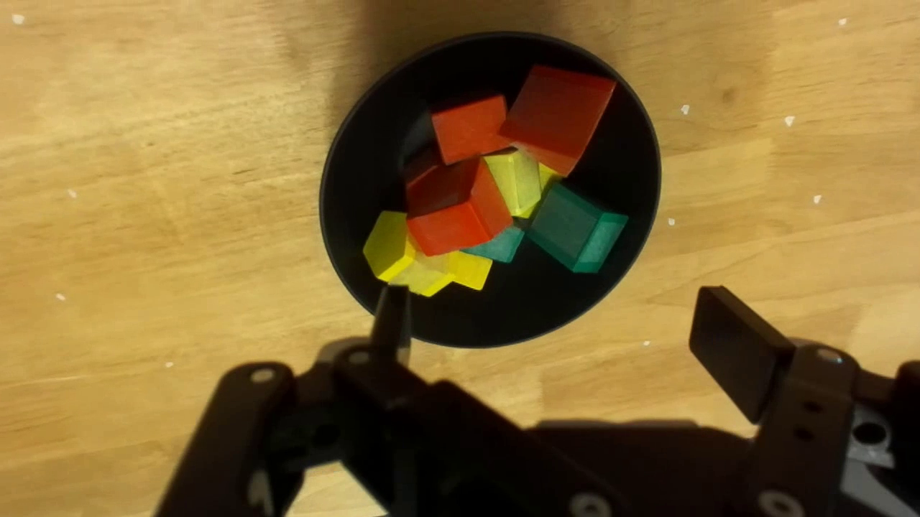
estimated depth of the yellow block @ (512, 166)	272 mm
width of the green block @ (576, 230) in scene	46 mm
true width of the large red block @ (468, 123)	35 mm
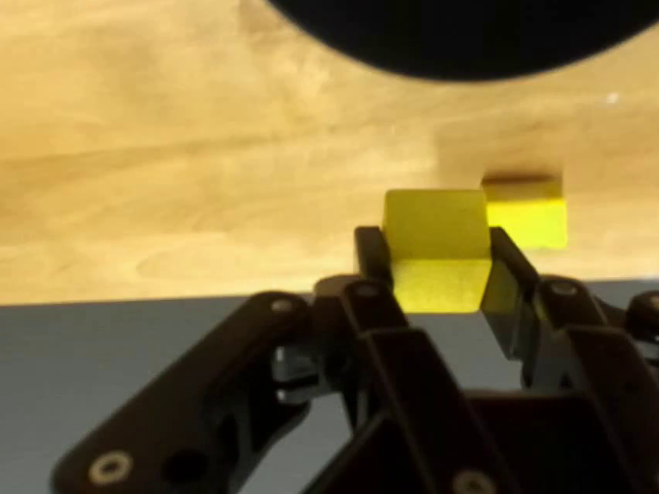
estimated depth of the yellow block @ (436, 229)	162 mm
width of the yellow block @ (436, 229) in scene	28 mm
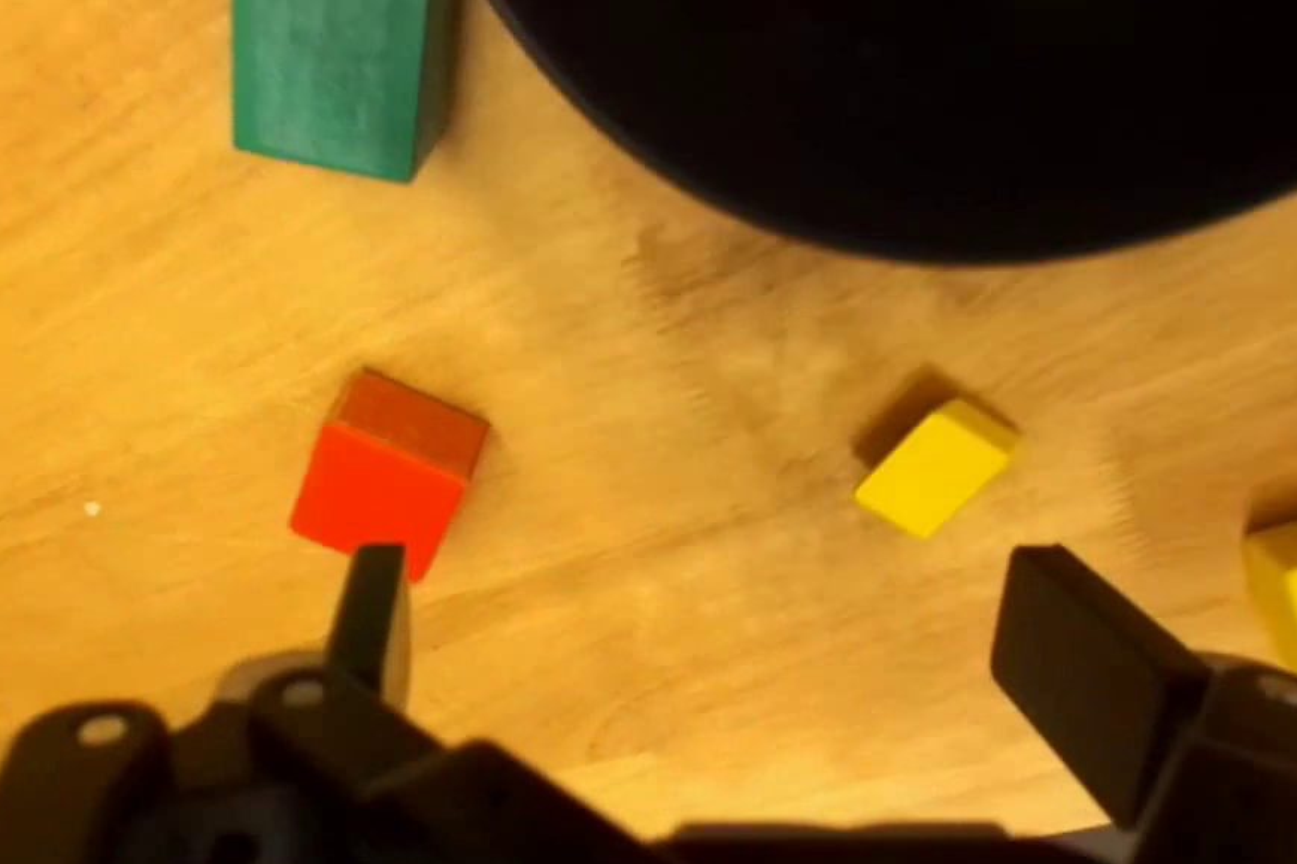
estimated depth of the pale yellow block @ (948, 458)	244 mm
width of the plain red block @ (397, 446) in scene	37 mm
